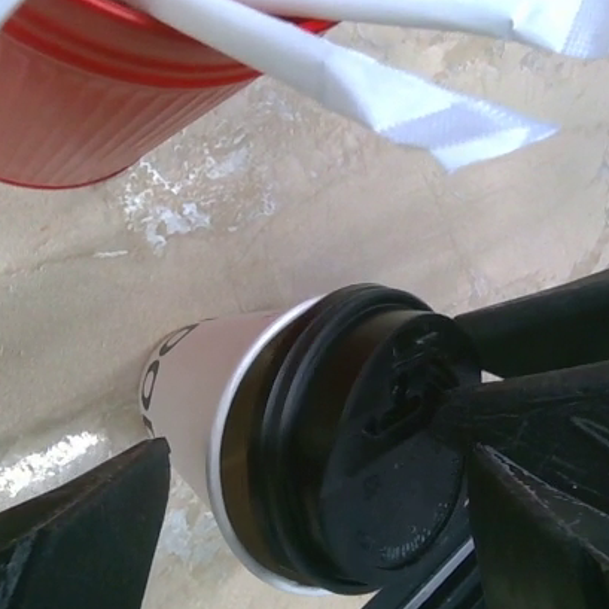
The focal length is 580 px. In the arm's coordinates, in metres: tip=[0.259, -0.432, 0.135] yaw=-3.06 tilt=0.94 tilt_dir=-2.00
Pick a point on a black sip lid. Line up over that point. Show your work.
Black sip lid: pixel (356, 493)
Spot straight below the gripper: (315, 456)
Gap right in the picture: about 0.005 m
Gap up in the picture: about -0.008 m
Picture right, in the arm's axes = (cos(yaw), sin(yaw)) = (cos(-3.06), sin(-3.06)) = (-0.997, -0.082)
Picture up, in the arm's axes = (-sin(yaw), cos(yaw)) = (0.082, -0.997)
Move = gap right * picture right + gap up * picture up = 0.005 * (-0.997, -0.082) + (-0.008) * (0.082, -0.997) = (-0.006, 0.008) m
New position = tip + move = (0.259, -0.432) + (-0.006, 0.008) = (0.253, -0.424) m
Distance to move = sqrt((-0.006)^2 + 0.008^2) = 0.010 m
Lined up already (within 0.02 m)? 0.010 < 0.02, so yes
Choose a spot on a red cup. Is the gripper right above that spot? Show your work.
Red cup: pixel (85, 81)
Spot straight below the gripper: (315, 456)
Gap right in the picture: about -0.055 m
Gap up in the picture: about 0.078 m
Picture right, in the arm's axes = (cos(yaw), sin(yaw)) = (cos(-3.06), sin(-3.06)) = (-0.997, -0.082)
Picture up, in the arm's axes = (-sin(yaw), cos(yaw)) = (0.082, -0.997)
Move = gap right * picture right + gap up * picture up = -0.055 * (-0.997, -0.082) + 0.078 * (0.082, -0.997) = (0.061, -0.073) m
New position = tip + move = (0.259, -0.432) + (0.061, -0.073) = (0.320, -0.505) m
Distance to move = sqrt(0.061^2 + (-0.073)^2) = 0.095 m
Lined up (within 0.02 m)? 0.095 >= 0.02, so no
